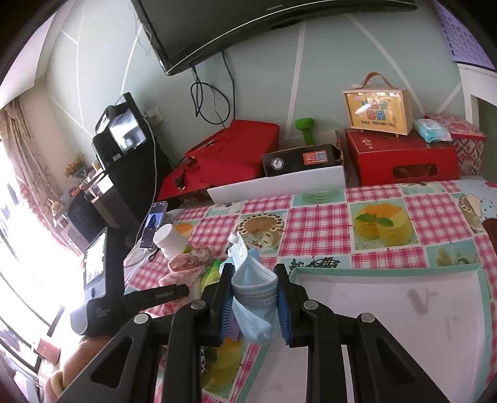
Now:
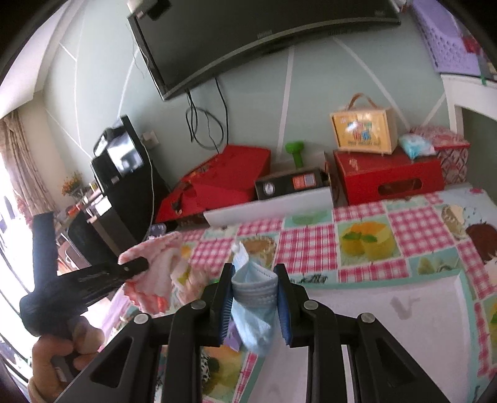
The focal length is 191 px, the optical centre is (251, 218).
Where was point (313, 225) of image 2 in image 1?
[325, 204]
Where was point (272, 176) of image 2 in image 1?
[281, 152]
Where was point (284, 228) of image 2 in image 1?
[293, 206]
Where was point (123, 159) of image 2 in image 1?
[125, 137]
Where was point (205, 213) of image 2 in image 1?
[209, 189]
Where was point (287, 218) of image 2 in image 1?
[297, 195]
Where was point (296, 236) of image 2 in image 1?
[306, 215]
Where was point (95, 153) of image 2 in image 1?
[97, 132]
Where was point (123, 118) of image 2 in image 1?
[125, 95]
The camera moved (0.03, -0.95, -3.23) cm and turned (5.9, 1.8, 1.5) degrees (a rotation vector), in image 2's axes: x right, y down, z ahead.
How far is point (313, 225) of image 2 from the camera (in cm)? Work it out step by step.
In image 1: (325, 204)
Lens distortion: small
Without the rotation = (325, 204) rotated by (-5.9, -1.8, -1.5) degrees = (318, 222)
Parallax in x = 318 - 313 = 5 px, too small to triangulate
Depth ≈ 40.5 cm
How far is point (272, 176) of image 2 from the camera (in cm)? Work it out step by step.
In image 1: (281, 152)
Lens distortion: small
Without the rotation = (281, 152) rotated by (-5.9, -1.8, -1.5) degrees = (273, 173)
Parallax in y = 173 - 176 = -3 px, too small to triangulate
Depth ≈ 49.4 cm
